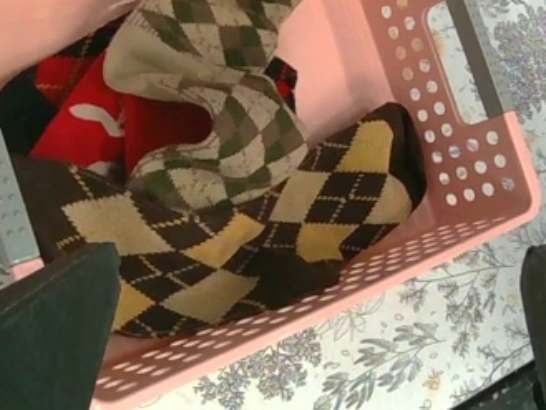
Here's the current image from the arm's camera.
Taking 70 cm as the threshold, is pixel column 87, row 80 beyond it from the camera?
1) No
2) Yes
1
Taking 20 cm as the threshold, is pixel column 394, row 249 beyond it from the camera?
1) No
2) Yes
2
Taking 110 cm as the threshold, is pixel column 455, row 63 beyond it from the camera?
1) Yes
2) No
2
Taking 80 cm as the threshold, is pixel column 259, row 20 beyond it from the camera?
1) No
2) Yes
1
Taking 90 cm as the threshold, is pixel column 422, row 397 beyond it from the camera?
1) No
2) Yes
1
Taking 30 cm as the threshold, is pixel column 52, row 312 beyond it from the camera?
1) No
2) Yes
1
